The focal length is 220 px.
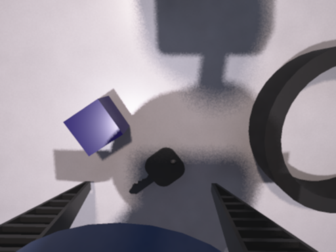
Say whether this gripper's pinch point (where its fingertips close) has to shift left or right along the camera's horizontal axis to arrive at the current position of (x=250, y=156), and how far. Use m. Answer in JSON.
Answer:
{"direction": "right", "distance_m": 0.065}

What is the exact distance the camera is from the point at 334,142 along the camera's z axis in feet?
0.477

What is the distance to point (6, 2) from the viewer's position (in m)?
0.127

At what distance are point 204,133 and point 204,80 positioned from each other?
0.033m

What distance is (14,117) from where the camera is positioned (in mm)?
141

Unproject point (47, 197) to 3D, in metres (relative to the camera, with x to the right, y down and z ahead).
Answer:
(-0.082, 0.048, 0.152)

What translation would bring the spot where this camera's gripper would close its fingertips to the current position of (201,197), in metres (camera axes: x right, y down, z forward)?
(0.034, 0.011, 0.010)

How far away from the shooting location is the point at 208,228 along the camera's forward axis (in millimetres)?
158

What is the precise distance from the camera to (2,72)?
5.32 inches

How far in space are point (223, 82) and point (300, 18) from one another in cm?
5.6

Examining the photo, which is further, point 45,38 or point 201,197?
point 201,197

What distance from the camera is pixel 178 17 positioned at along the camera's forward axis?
0.130 metres

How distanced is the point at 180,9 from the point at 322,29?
8.4cm

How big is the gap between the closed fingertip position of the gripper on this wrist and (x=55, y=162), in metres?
0.065

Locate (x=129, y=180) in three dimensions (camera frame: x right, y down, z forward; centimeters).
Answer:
(-2.6, 3.7, 15.0)

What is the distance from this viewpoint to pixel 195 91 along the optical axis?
0.138m

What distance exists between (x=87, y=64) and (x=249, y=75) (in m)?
0.098

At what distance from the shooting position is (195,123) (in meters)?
0.142

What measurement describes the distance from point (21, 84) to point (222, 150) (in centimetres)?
13.2

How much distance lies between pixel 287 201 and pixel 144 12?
0.503ft

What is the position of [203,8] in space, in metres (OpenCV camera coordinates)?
(0.020, -0.067, 0.129)

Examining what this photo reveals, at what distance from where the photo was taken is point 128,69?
0.444ft
